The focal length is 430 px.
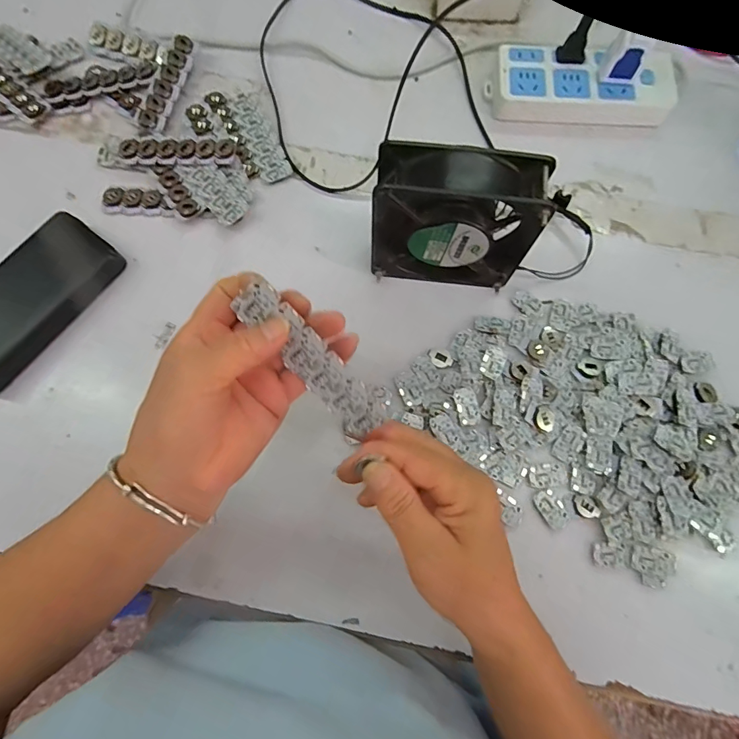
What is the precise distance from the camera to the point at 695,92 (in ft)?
1.448

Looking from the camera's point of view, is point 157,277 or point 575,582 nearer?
point 575,582

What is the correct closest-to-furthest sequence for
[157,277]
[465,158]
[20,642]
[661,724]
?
[20,642] < [465,158] < [157,277] < [661,724]

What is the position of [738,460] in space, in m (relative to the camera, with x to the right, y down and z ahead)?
(0.292, 0.072, 0.343)

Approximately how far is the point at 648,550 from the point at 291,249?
379mm

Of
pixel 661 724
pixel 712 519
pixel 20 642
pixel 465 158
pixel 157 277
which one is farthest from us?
pixel 661 724

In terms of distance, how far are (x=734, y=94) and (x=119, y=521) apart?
0.660 m

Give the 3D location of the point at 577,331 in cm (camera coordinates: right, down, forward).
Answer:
(17.8, -3.3, 37.1)

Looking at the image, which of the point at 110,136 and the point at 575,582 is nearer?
the point at 575,582

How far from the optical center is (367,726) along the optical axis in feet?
0.751

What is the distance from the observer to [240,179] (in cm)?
40.9

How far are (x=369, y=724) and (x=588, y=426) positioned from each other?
252 millimetres

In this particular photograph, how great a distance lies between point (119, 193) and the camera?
15.98 inches

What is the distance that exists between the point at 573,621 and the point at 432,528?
18.3 centimetres

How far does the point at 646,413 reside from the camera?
34.6 cm

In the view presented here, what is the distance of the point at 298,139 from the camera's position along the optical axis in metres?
0.429

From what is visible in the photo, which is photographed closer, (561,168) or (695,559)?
(695,559)

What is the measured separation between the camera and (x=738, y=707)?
30.5 centimetres

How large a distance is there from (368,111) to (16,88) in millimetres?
350

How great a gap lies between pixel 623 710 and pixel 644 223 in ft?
3.681

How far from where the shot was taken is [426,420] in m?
0.338

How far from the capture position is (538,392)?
0.350 m

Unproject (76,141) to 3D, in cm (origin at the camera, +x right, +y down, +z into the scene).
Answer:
(-29.1, -22.6, 42.9)
